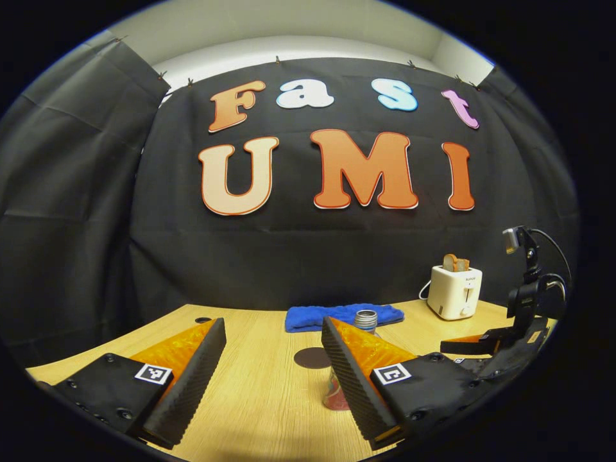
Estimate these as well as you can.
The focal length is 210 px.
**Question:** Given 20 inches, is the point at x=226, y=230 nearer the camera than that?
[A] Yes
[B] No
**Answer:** B

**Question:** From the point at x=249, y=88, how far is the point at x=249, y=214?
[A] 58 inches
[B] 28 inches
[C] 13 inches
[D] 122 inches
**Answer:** B

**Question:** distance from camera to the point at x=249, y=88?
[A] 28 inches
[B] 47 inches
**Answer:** A

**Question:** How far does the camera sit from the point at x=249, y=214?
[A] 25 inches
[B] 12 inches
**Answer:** A

